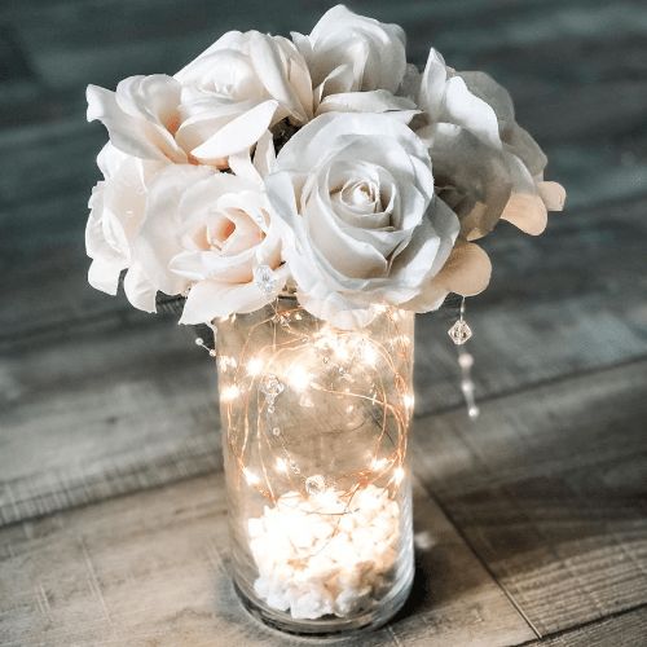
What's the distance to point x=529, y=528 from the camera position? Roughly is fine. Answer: 114 cm
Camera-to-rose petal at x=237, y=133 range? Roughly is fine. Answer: 88 cm
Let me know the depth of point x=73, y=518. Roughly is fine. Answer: 117 cm
